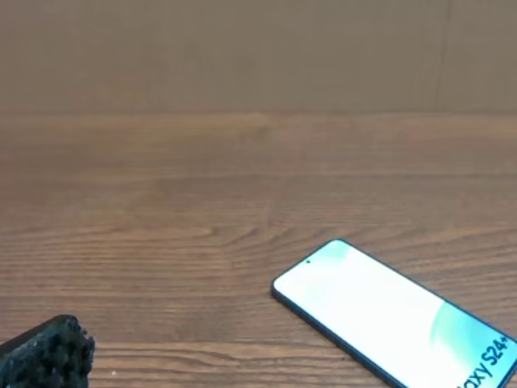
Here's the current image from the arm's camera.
Prompt: Tell me if the phone located at (402, 331) is further right than the fingers.
(A) No
(B) Yes
Response: B

Prompt: From the tips of the fingers, how far forward along the approach axis is the phone located at (402, 331)?
(A) 294 mm
(B) 153 mm
(C) 564 mm
(D) 80 mm
Response: B

